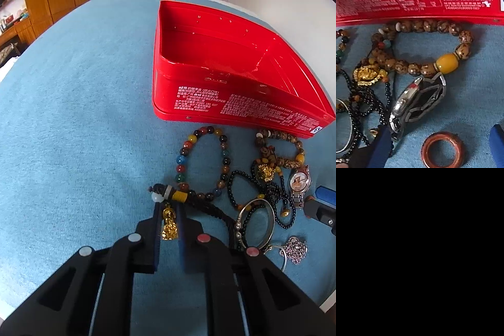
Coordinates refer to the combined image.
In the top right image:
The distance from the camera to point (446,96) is 138 mm.
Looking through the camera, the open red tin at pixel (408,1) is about 138 mm away.
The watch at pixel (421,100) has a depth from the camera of 128 mm.
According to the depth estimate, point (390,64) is 152 mm from the camera.
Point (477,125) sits 124 mm from the camera.
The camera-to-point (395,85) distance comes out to 156 mm.
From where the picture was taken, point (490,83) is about 129 mm away.
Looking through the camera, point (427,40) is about 159 mm away.
